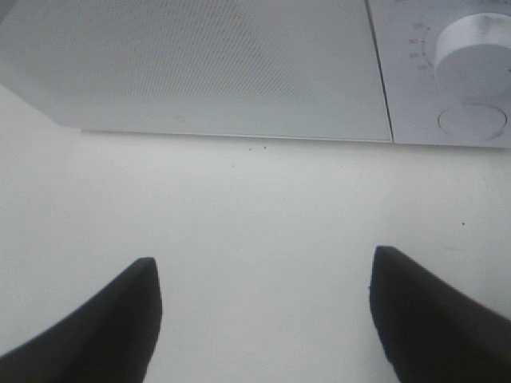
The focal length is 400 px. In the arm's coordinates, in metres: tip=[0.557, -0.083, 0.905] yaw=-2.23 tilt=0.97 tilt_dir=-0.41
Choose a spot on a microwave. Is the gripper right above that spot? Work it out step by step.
Microwave: pixel (199, 65)
Where the gripper would land: (332, 353)
Gap right in the picture ~ -0.050 m
Gap up in the picture ~ 0.153 m
Picture right, in the arm's axes = (cos(yaw), sin(yaw)) = (cos(-2.23), sin(-2.23)) = (-0.612, -0.790)
Picture up, in the arm's axes = (-sin(yaw), cos(yaw)) = (0.790, -0.612)
Move = gap right * picture right + gap up * picture up = -0.050 * (-0.612, -0.790) + 0.153 * (0.790, -0.612) = (0.151, -0.054) m
Target = tip + move = (0.557, -0.083) + (0.151, -0.054) = (0.708, -0.137) m
Length of the move = sqrt(0.151**2 + (-0.054)**2) = 0.160 m
Lined up (within 0.02 m)? 0.160 >= 0.02, so no
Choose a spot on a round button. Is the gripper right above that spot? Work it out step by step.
Round button: pixel (473, 121)
Where the gripper would land: (332, 353)
Gap right in the picture ~ 0.098 m
Gap up in the picture ~ 0.107 m
Picture right, in the arm's axes = (cos(yaw), sin(yaw)) = (cos(-2.23), sin(-2.23)) = (-0.612, -0.790)
Picture up, in the arm's axes = (-sin(yaw), cos(yaw)) = (0.790, -0.612)
Move = gap right * picture right + gap up * picture up = 0.098 * (-0.612, -0.790) + 0.107 * (0.790, -0.612) = (0.025, -0.143) m
Target = tip + move = (0.557, -0.083) + (0.025, -0.143) = (0.582, -0.226) m
Length of the move = sqrt(0.025**2 + (-0.143)**2) = 0.145 m
Lined up (within 0.02 m)? 0.145 >= 0.02, so no
